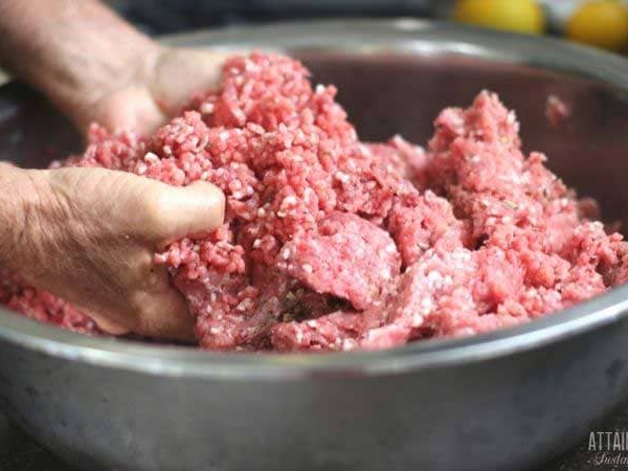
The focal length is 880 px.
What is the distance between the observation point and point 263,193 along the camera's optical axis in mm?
1480

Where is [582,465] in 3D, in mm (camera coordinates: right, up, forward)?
(414, -354, 1357)

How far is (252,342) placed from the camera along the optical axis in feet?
4.59

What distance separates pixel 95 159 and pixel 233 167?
0.31 meters

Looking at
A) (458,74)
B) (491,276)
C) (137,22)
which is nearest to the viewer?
(491,276)

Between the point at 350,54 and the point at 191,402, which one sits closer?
the point at 191,402

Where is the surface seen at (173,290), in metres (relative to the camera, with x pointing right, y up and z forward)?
(-0.24, -0.09, 1.50)

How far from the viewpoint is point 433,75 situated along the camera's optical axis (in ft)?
6.95

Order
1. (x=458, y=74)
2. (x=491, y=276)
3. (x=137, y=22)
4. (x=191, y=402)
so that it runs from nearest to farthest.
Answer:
(x=191, y=402), (x=491, y=276), (x=458, y=74), (x=137, y=22)

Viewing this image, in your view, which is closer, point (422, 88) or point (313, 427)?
point (313, 427)

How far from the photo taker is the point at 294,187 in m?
1.44

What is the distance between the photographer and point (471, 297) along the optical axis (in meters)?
1.31

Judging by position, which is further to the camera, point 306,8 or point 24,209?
point 306,8

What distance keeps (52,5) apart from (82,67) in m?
0.16

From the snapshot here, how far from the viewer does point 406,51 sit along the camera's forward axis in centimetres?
212

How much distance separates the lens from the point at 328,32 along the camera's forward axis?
2.18m

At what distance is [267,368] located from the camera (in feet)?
3.26

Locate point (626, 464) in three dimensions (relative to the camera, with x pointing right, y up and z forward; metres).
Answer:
(0.48, -0.35, 1.35)

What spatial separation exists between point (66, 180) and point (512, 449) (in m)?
0.79

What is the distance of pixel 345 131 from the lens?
1.63 metres

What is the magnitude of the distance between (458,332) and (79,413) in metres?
0.52

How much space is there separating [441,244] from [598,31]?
1877mm

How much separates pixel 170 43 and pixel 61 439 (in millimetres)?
1179
